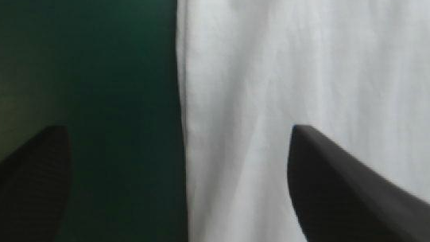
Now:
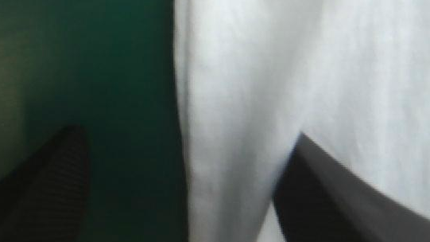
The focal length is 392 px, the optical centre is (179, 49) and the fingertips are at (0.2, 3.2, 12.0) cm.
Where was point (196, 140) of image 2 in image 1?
[191, 106]
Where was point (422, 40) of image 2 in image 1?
[338, 37]
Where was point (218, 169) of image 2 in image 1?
[207, 128]
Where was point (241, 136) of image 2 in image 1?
[222, 102]
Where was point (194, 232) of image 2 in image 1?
[190, 177]
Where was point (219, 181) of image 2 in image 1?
[209, 137]
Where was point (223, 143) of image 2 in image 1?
[211, 109]
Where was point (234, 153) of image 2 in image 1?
[218, 114]
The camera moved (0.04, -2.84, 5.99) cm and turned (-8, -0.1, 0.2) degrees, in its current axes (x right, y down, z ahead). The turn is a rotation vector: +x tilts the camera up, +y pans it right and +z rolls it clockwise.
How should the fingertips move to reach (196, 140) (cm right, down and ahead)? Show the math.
In image 1: (191, 106)
Lens distortion: small
Corrected for the turn = (191, 106) rotated by (8, 0.1, -0.2) degrees = (192, 51)
Parallax in y = 51 - 140 = -89 px
Pixels from centre = 51 - 49 = 2 px
Depth = (focal length × move down - pixels from centre × move ahead) / parallax = (392 × (-2.84) - 2 × 5.99) / (-89) = (-1113.28 - 11.98) / (-89) = -1125.26 / (-89) = 12.6 cm
Right of the camera = (x - centre x) × depth / focal length = (196 - 179) × 12.6 / 392 = 0.5 cm
Down from the camera = (y - centre y) × depth / focal length = (140 - 49) × 12.6 / 392 = 2.9 cm
From the fingertips = (right, down, depth) - fingertips = (0.5, 2.9, 12.6) - (0.2, 3.2, 12.0) = (0.3, -0.3, 0.6) cm
Would the fingertips close on that exact spot? maybe
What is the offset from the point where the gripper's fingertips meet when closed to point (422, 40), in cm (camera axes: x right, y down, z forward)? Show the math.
In image 1: (338, 37)
Lens distortion: small
Corrected for the turn = (338, 37) rotated by (8, 0.1, -0.2) degrees = (341, -19)
Parallax in x = 341 - 422 = -81 px
Pixels from centre = 341 - 179 = 162 px
Depth = (focal length × move right - pixels from centre × move ahead) / parallax = (392 × 0.04 - 162 × 5.99) / (-81) = (15.68 - 970.38) / (-81) = -954.7 / (-81) = 11.8 cm
Right of the camera = (x - centre x) × depth / focal length = (422 - 179) × 11.8 / 392 = 7.3 cm
Down from the camera = (y - centre y) × depth / focal length = (40 - 49) × 11.8 / 392 = -0.3 cm
From the fingertips = (right, down, depth) - fingertips = (7.3, -0.3, 11.8) - (0.2, 3.2, 12.0) = (7.1, -3.5, -0.2) cm
Would the fingertips close on that exact spot? no
